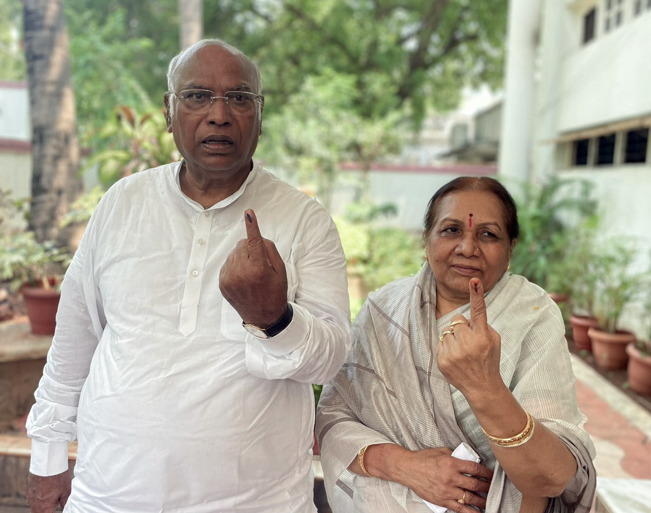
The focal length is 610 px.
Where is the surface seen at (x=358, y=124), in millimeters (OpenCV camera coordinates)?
(687, -2718, 12438)

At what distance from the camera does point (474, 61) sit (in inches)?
681

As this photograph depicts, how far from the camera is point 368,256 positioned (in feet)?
29.8

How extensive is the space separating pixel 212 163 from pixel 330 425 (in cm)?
81

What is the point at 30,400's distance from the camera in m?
3.94

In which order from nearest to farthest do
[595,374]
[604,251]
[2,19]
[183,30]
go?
[595,374], [604,251], [183,30], [2,19]

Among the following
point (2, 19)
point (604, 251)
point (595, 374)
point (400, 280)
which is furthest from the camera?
point (2, 19)

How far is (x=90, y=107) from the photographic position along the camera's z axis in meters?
9.86

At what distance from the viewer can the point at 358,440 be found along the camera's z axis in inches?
64.7

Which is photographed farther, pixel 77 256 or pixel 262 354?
pixel 77 256

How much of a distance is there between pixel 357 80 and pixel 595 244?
9.95 m

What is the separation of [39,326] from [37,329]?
0.04 meters

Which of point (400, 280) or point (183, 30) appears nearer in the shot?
point (400, 280)

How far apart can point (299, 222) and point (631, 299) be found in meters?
5.49

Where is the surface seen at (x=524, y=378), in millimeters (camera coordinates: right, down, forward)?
(495, 303, 1510)

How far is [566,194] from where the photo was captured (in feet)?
28.6

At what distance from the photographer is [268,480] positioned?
146 cm

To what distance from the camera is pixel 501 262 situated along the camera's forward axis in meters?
1.64

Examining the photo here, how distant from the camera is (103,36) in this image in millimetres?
11734

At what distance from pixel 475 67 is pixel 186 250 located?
57.9ft

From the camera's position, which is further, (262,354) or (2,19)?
(2,19)

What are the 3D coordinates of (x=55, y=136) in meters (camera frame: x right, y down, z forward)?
(-2.29, -1.02, 5.14)

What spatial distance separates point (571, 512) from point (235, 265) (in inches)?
42.0
